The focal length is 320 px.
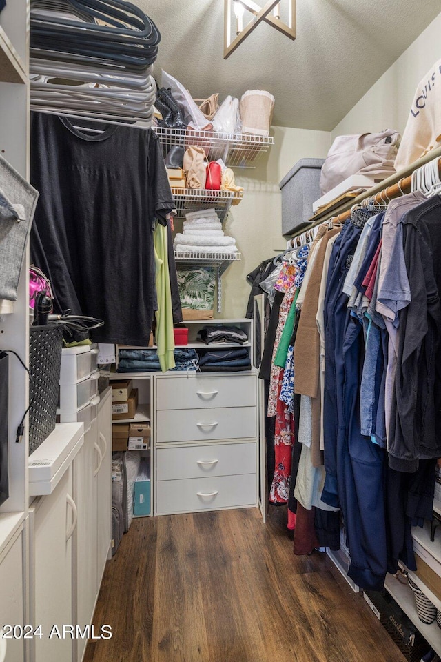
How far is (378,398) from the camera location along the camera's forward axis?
1001 millimetres

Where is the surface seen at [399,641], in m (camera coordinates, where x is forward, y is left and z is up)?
(1.17, -0.65, -1.13)

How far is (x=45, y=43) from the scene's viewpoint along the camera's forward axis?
0.72 meters

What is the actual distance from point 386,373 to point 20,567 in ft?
3.23

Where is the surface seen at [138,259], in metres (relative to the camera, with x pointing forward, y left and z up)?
(1.04, 0.27, 0.23)

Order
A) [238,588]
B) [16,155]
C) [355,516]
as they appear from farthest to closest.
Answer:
[238,588]
[355,516]
[16,155]

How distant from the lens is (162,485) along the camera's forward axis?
76.3 inches

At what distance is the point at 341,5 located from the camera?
1.45 m

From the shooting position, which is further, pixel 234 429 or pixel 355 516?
pixel 234 429

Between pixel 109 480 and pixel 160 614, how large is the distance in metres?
0.57

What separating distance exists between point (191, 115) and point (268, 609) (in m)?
2.46

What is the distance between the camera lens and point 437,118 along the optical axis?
110 cm

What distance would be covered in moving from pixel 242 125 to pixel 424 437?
75.2 inches

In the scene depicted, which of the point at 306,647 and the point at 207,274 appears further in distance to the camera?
the point at 207,274

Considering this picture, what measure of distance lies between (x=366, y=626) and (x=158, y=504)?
117 centimetres

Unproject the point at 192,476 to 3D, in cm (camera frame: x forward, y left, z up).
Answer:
(197, 17, -89)

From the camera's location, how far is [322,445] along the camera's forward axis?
1175 millimetres

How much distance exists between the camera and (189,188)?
182 centimetres

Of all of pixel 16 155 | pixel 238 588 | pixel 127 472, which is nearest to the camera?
pixel 16 155

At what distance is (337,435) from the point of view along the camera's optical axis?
3.59 ft

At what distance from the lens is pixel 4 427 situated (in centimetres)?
55

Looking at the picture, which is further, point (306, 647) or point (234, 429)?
point (234, 429)

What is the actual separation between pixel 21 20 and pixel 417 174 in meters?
1.11
